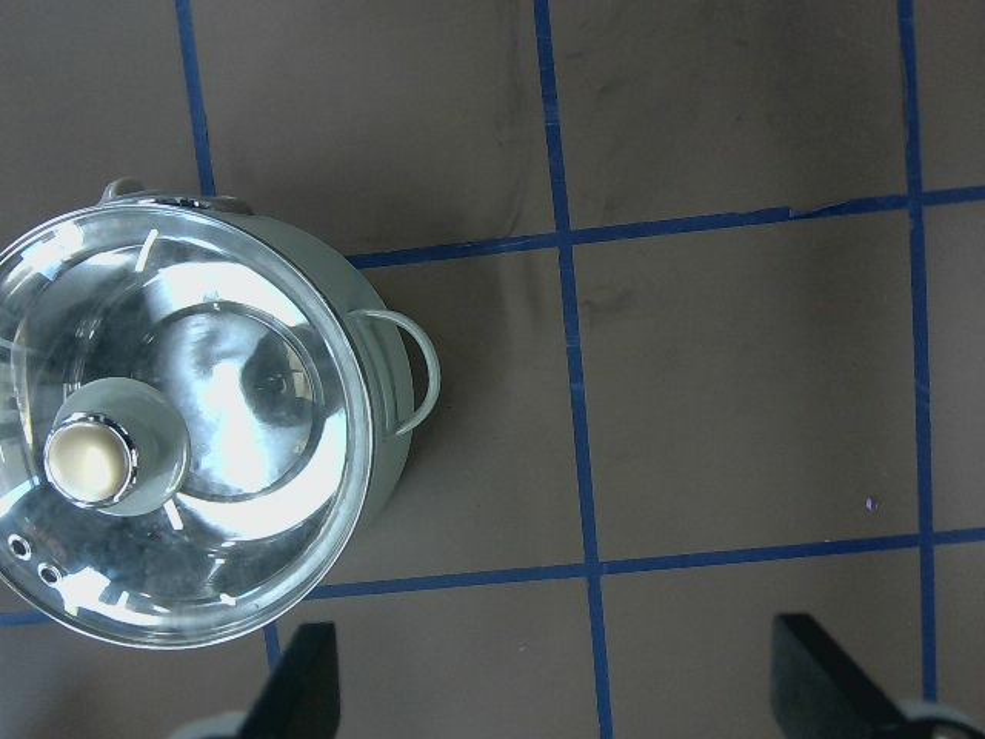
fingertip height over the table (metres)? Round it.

The drop is 0.34 m.

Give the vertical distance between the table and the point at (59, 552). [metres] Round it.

Its height is 0.12 m.

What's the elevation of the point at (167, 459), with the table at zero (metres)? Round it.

It's 0.17 m up.

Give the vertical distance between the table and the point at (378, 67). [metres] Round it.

It's 0.00 m up.

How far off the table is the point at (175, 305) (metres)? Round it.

It's 0.07 m up.

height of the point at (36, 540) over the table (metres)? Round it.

It's 0.12 m up.

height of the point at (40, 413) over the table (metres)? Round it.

It's 0.10 m up.

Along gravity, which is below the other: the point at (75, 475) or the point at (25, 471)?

The point at (25, 471) is lower.

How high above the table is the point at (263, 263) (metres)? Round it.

It's 0.12 m up.

